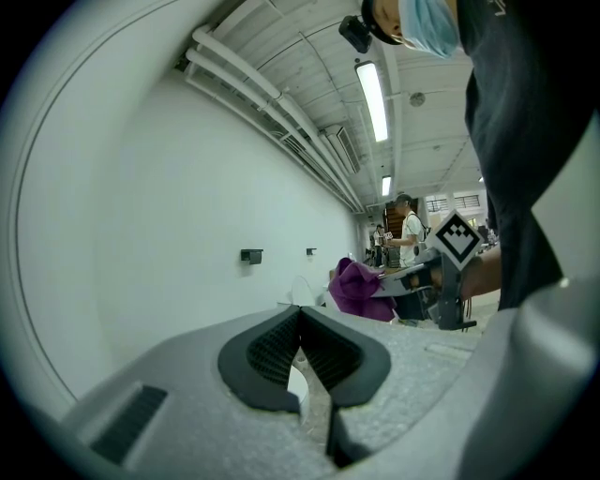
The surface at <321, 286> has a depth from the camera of 247.6 centimetres.
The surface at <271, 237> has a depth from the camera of 155.0 centimetres.
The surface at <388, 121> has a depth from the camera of 163.3 centimetres.
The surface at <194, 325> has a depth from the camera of 75.5 centimetres.
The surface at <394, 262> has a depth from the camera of 458.2 centimetres.
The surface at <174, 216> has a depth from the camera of 74.9 centimetres.
